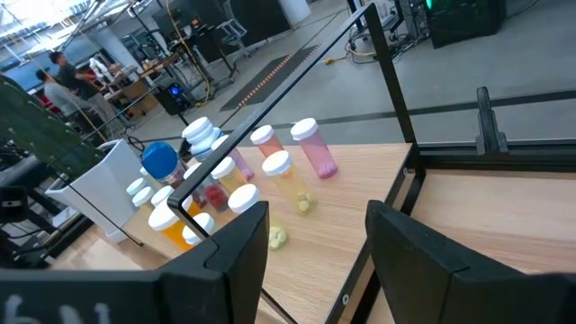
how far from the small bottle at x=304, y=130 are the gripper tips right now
It measures 7 in.
